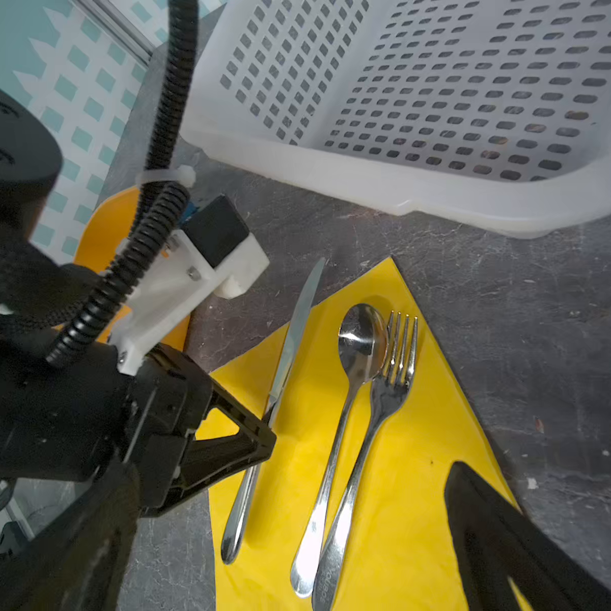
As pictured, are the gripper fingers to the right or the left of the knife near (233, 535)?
right
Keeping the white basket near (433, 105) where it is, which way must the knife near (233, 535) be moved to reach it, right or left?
right
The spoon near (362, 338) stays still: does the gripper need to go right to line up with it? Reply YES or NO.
YES
